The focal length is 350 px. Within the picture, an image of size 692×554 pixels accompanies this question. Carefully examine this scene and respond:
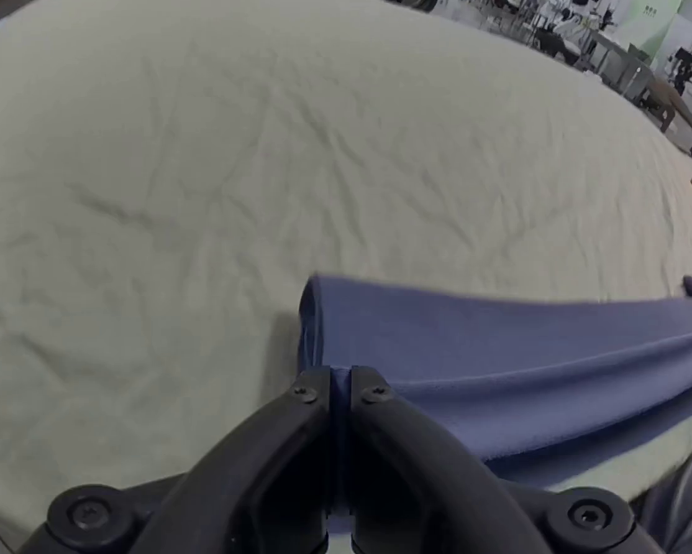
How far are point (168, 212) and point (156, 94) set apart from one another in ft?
0.554

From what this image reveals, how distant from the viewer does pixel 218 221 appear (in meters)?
0.227

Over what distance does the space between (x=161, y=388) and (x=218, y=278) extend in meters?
0.074

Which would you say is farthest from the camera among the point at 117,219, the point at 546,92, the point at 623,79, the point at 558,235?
the point at 623,79

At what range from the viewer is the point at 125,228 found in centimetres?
20.2

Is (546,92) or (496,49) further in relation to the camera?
(496,49)

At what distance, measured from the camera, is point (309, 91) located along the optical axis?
1.158 ft

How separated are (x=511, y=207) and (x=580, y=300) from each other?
11.4 centimetres

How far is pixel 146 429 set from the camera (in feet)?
0.488

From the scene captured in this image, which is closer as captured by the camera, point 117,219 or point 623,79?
point 117,219

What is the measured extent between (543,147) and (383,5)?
0.656 metres

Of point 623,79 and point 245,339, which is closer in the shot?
point 245,339

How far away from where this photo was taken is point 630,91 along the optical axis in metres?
3.783

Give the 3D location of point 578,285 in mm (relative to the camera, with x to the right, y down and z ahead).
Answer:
(219, 16, 289)

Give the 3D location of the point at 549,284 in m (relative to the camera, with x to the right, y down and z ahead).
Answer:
(0.178, 0.012, 0.278)

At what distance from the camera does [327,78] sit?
382 millimetres

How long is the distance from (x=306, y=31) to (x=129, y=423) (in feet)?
1.892

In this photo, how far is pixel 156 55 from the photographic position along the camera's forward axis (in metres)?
0.332

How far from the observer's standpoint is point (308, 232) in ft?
0.794

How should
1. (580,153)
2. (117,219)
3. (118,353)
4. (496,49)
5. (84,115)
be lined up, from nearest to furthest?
(118,353) → (117,219) → (84,115) → (580,153) → (496,49)

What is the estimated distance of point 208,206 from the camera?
0.231 meters

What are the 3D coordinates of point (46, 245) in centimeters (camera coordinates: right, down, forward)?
(-19.5, -1.1, 17.5)

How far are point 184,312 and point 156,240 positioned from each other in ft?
0.181
